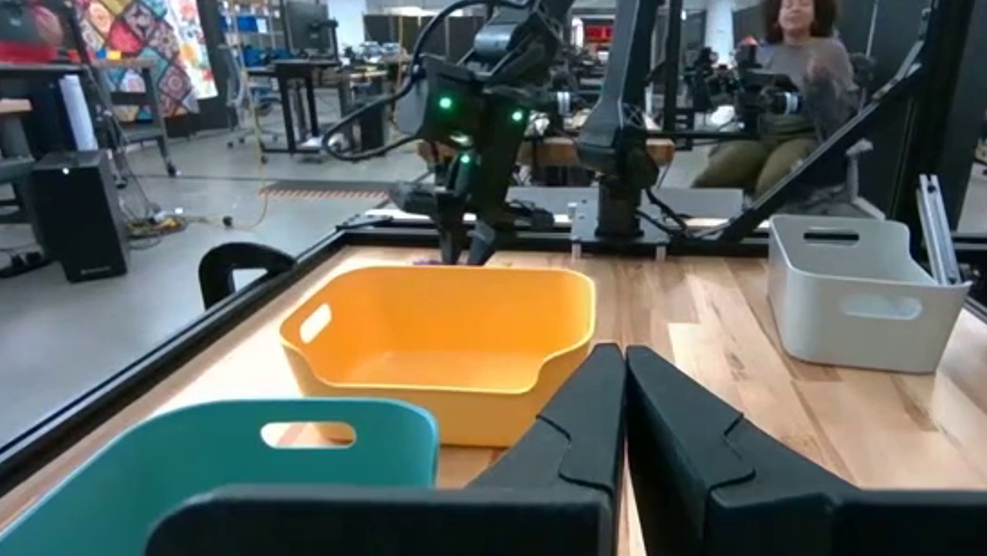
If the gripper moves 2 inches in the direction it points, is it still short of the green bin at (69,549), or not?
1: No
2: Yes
2
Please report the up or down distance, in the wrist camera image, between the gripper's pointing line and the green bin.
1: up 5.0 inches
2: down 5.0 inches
2
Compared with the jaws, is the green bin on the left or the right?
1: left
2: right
1
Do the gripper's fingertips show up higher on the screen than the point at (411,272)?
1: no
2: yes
1
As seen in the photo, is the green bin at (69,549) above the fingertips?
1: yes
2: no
2
